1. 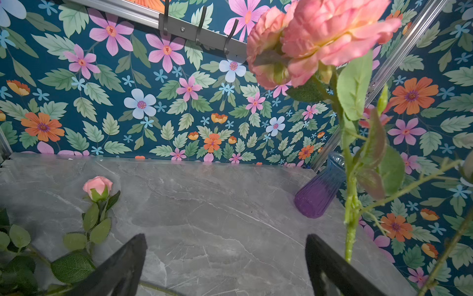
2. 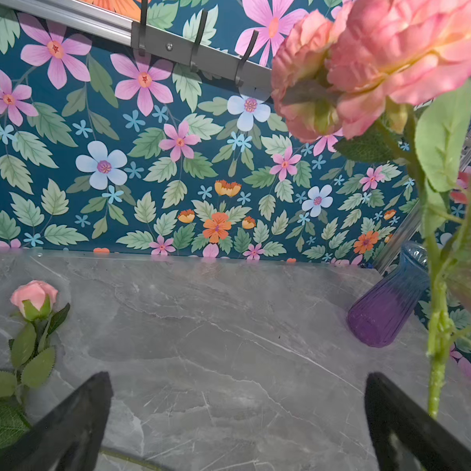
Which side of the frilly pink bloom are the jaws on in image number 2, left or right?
left
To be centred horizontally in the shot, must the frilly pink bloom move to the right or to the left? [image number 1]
left
